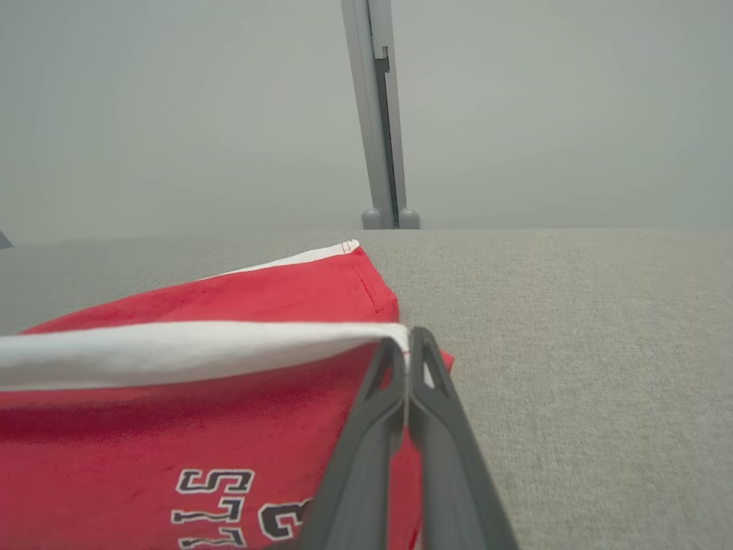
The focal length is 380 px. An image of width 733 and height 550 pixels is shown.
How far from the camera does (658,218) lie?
62.6 cm

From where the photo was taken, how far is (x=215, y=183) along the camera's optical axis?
2.612 ft

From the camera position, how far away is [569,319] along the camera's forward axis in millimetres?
252

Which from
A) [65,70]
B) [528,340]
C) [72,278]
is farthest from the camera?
[65,70]

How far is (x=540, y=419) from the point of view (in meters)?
0.19

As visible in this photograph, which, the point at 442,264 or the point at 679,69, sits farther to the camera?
the point at 679,69

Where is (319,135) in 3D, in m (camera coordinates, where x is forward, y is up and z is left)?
(0.692, 0.244, 0.081)

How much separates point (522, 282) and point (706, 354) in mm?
129

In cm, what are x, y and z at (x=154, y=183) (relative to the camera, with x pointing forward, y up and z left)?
(82.9, 18.6, 43.4)

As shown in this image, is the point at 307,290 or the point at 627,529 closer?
the point at 627,529

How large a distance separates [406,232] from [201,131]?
52.0cm

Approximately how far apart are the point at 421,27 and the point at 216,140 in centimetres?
41.3

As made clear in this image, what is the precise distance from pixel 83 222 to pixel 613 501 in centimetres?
112.0

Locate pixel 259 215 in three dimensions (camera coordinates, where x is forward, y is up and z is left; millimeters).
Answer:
(820, 122, 220)

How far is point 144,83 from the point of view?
708mm

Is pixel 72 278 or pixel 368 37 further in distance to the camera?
pixel 368 37

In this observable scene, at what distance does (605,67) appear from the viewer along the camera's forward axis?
52.8 cm

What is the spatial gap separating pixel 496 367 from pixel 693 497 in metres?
0.11

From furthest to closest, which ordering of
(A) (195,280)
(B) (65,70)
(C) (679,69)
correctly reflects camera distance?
(B) (65,70)
(C) (679,69)
(A) (195,280)

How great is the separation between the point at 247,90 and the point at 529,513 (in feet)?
2.36

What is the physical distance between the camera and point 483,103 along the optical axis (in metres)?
0.60

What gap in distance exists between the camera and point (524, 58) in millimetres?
549

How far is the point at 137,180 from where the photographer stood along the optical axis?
83.4 cm
